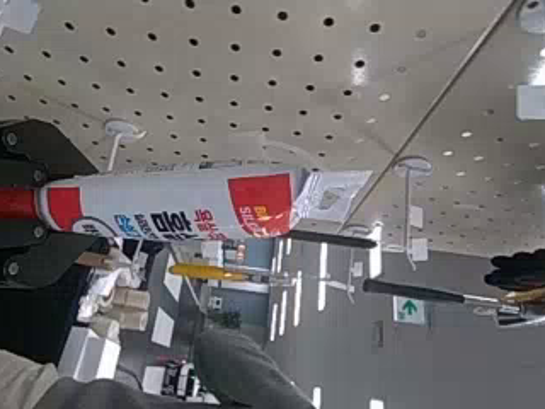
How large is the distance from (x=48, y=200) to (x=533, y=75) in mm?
299

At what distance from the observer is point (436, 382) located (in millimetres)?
2752

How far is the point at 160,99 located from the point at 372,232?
34.5 cm

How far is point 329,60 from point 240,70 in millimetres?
64

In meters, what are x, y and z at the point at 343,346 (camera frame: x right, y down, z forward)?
(0.627, 1.277, 3.327)

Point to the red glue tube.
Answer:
(177, 207)

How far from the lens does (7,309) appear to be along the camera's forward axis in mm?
1167

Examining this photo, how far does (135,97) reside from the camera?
1.012ft

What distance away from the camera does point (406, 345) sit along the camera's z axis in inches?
117.42

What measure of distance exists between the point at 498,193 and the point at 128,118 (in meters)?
0.38

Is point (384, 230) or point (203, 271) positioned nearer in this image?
point (203, 271)

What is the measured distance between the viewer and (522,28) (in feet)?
0.74

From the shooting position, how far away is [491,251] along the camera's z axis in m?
0.55

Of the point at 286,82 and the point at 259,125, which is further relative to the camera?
the point at 259,125

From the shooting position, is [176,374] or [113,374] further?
[176,374]

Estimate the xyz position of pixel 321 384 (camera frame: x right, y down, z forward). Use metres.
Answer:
(0.434, 1.630, 3.342)

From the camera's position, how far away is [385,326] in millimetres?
3146

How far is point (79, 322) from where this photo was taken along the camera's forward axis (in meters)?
1.24
